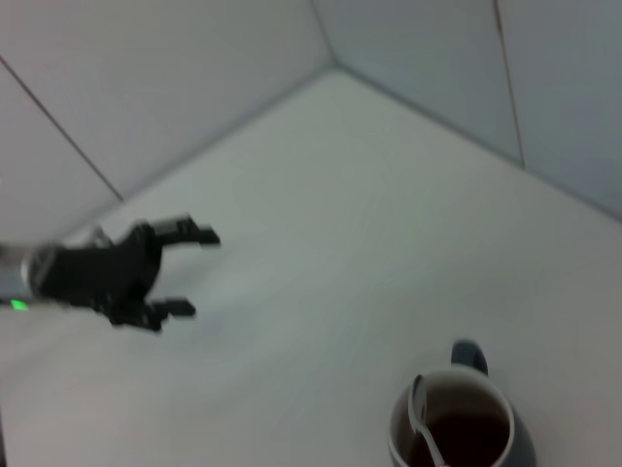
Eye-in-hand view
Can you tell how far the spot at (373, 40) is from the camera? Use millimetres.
722 mm
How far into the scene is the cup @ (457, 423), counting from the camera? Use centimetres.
41.5 cm
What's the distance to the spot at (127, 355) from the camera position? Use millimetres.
617 mm
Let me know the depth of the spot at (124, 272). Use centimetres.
45.5 cm
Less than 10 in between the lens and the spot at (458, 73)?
no
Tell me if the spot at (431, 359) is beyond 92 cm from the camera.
no
